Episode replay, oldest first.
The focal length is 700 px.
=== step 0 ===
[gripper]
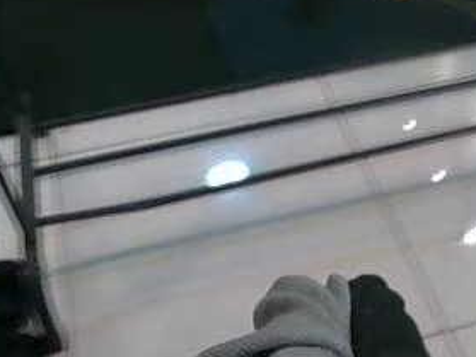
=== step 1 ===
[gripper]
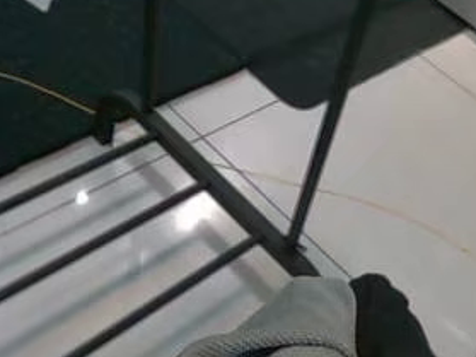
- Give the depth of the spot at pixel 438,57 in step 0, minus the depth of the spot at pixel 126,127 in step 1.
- 11.9 in.
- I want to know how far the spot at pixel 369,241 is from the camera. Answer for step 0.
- 43.3 in.
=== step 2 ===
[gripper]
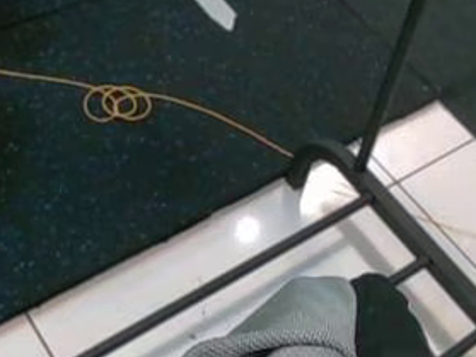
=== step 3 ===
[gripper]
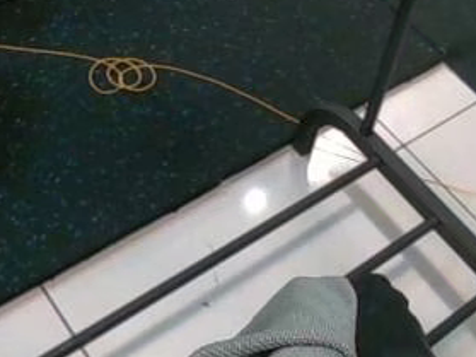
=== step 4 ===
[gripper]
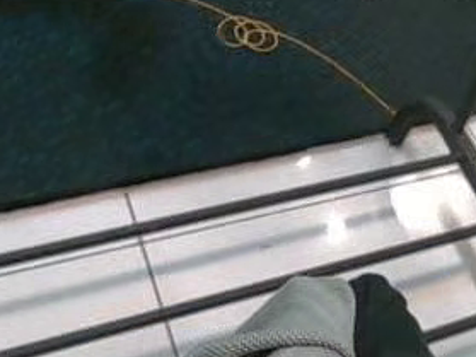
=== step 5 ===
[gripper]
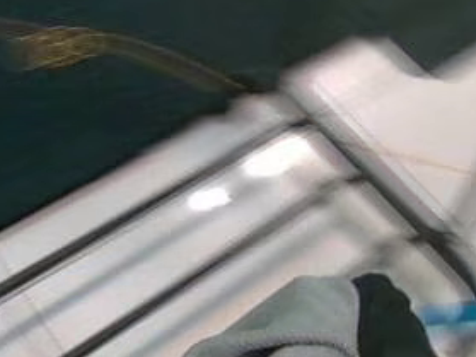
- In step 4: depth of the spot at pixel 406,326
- 3.4 in.
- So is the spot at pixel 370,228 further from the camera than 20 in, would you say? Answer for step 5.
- Yes.
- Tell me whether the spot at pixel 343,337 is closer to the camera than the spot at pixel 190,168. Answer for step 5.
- Yes.
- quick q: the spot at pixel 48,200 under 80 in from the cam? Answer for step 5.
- Yes.
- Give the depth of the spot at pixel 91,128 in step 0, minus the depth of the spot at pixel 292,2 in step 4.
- 7.2 in.
